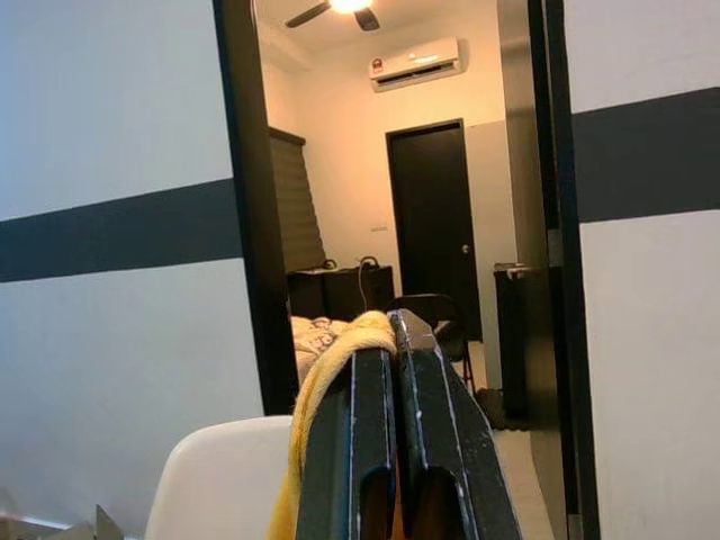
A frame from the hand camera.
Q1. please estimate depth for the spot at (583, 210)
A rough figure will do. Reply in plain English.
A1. Relative to the camera, the spot at (583, 210) sits at a depth of 35in.

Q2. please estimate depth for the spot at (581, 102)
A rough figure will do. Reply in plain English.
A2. Relative to the camera, the spot at (581, 102) sits at a depth of 34in.

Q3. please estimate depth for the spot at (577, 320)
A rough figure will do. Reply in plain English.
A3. Relative to the camera, the spot at (577, 320) sits at a depth of 37in.

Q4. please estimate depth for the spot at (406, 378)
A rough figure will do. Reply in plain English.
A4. Relative to the camera, the spot at (406, 378) sits at a depth of 3in.

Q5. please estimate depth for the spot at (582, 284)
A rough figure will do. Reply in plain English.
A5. Relative to the camera, the spot at (582, 284) sits at a depth of 36in.

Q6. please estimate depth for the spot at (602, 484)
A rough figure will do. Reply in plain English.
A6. Relative to the camera, the spot at (602, 484) sits at a depth of 39in.

